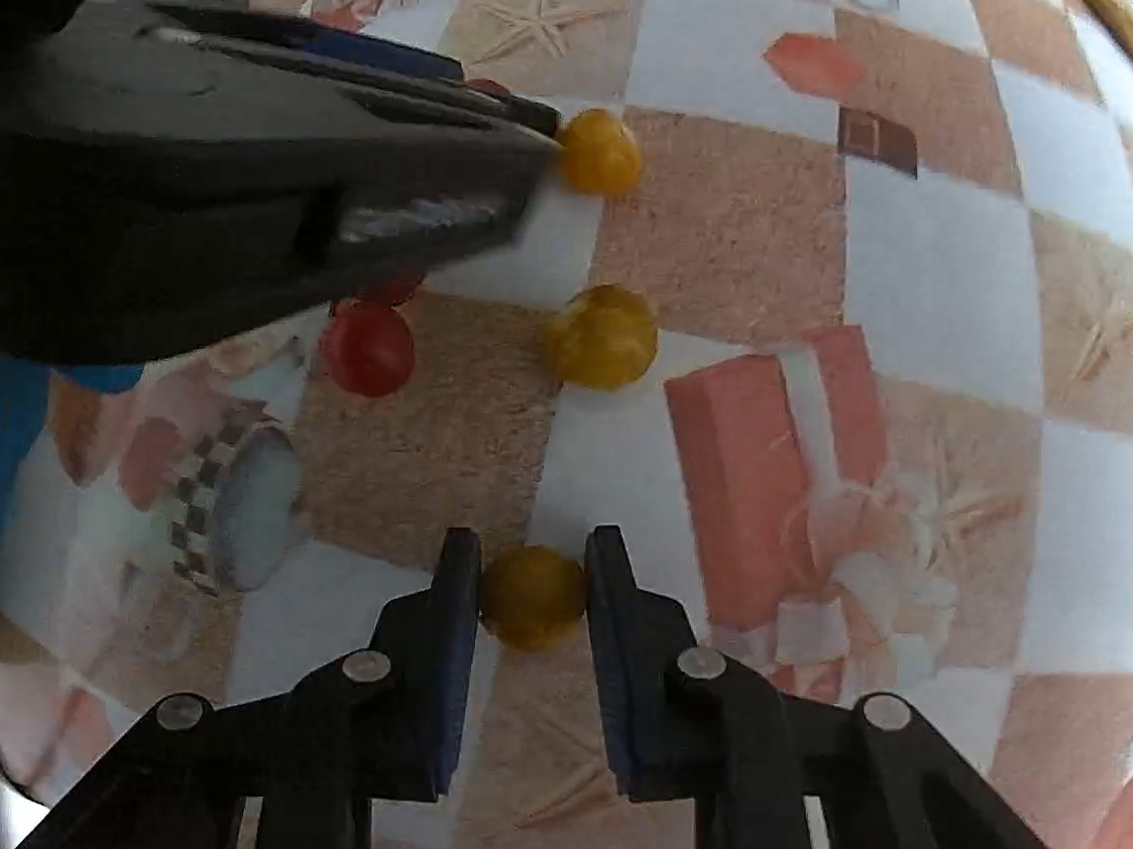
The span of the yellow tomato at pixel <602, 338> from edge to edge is 0.024 metres.
